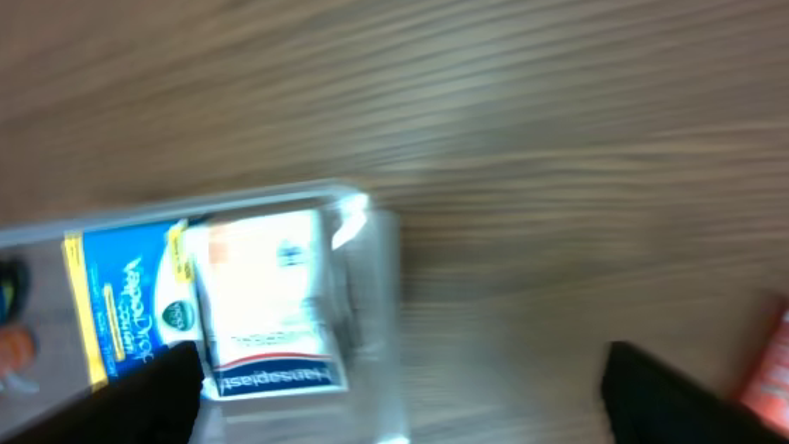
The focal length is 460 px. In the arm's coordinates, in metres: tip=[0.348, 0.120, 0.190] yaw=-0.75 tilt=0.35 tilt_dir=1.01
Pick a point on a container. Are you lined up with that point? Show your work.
Container: pixel (336, 422)
Going straight down, the gripper lands at: (419, 226)
Gap right in the picture ≈ -0.055 m
Gap up in the picture ≈ -0.136 m
Picture right, in the arm's axes = (cos(yaw), sin(yaw)) = (cos(-0.75), sin(-0.75)) = (0.732, -0.682)
Picture up, in the arm's axes = (-sin(yaw), cos(yaw)) = (0.682, 0.732)
Move = gap right × picture right + gap up × picture up = -0.055 × (0.732, -0.682) + (-0.136) × (0.682, 0.732) = (-0.133, -0.062) m
New position = tip + move = (0.348, 0.120) + (-0.133, -0.062) = (0.215, 0.058) m
Distance to move = √((-0.133)² + (-0.062)²) = 0.147 m
Lined up (within 0.02 m)? 0.147 ≥ 0.02, so no
